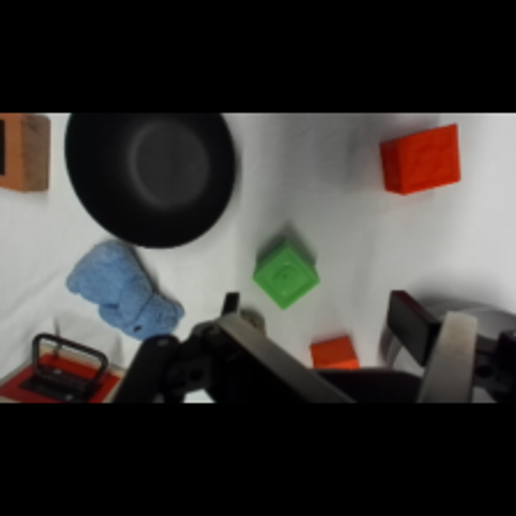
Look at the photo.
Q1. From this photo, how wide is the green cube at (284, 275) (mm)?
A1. Approximately 59 millimetres.

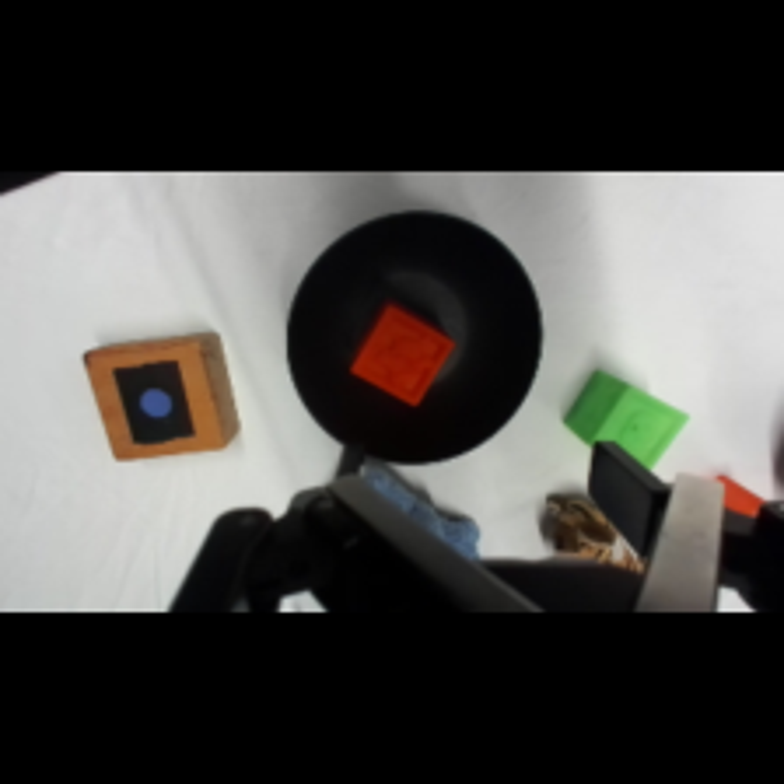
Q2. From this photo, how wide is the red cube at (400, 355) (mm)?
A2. Approximately 55 millimetres.

